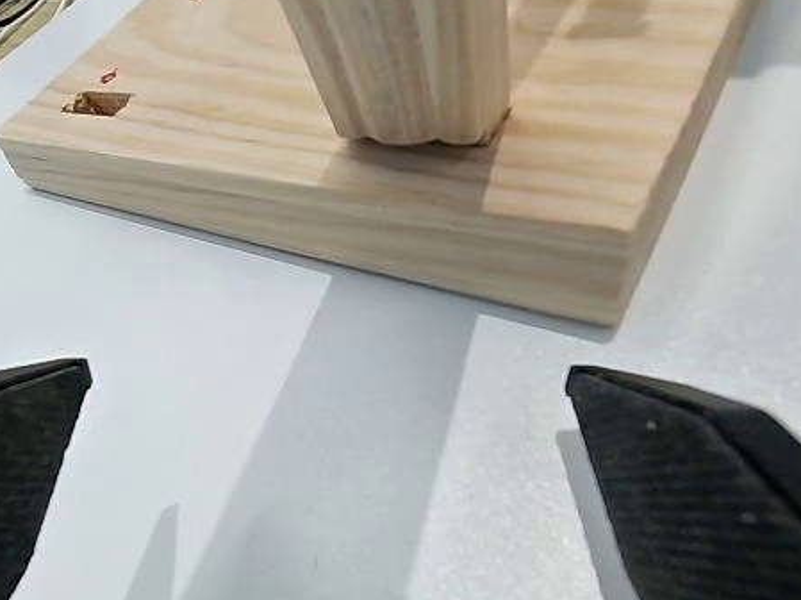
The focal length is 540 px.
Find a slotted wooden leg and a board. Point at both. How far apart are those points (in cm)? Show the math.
Slotted wooden leg: at (393, 4), depth ~ 10.1 cm
Board: at (543, 218), depth ~ 10.5 cm
Gap across the image ~ 4.9 cm
Depth gap = 10.5 - 10.1 = 0.4 cm
Distance = sqrt(gap across the image**2 + depth gap**2) = sqrt(4.9**2 + 0.4**2) = 4.9 cm
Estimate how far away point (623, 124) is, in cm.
11.3
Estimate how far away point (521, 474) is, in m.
0.10
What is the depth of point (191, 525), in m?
0.12
